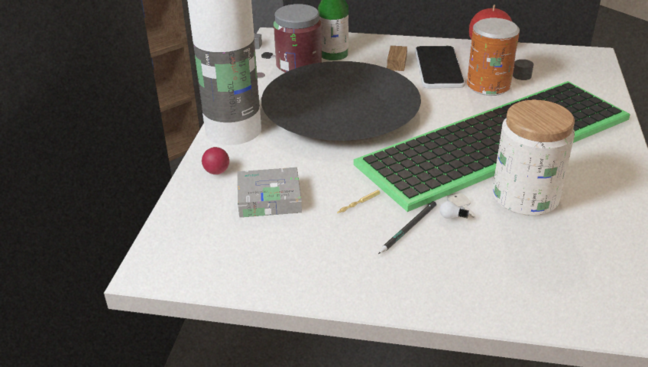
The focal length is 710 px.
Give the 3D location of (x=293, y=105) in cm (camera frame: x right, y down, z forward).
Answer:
(-5.1, -12.7, 117.1)

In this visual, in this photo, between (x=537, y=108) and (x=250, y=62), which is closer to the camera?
(x=537, y=108)

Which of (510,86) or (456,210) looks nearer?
(456,210)

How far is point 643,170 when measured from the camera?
3.339 ft

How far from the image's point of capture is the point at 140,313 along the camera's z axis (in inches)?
63.14

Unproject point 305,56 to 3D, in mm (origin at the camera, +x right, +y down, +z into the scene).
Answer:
(-33, -221, 1242)

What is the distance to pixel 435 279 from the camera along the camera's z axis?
0.847m

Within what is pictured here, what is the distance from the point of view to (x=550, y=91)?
117.3 centimetres

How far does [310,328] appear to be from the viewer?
814mm

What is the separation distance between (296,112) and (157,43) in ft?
4.336

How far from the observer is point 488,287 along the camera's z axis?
834mm

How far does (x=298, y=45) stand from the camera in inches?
48.33

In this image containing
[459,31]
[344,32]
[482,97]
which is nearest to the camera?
[482,97]

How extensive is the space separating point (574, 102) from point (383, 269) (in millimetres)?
490

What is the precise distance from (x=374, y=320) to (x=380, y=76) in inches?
21.61

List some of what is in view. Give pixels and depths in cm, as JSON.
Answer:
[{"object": "plate", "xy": [341, 100], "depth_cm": 118.5}, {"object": "jar", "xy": [297, 37], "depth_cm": 121.8}, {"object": "block", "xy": [396, 58], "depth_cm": 126.9}]

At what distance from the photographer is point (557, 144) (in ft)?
2.864

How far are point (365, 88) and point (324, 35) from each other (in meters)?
0.146
